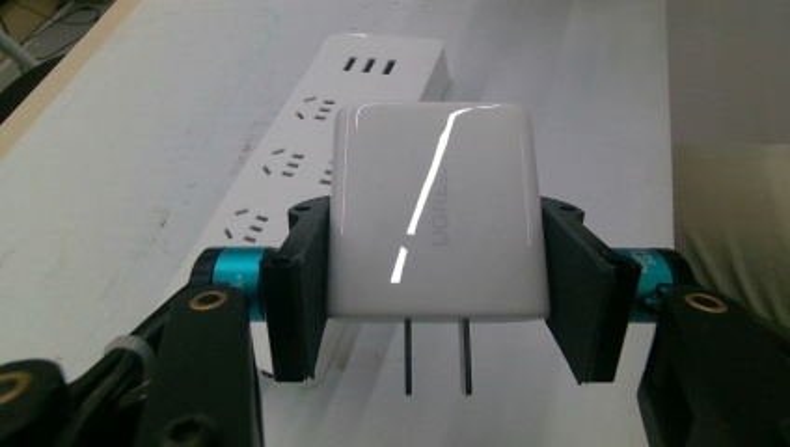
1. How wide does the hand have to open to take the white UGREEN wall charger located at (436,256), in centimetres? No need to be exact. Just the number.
5
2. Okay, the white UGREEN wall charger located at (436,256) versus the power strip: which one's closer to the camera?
white UGREEN wall charger
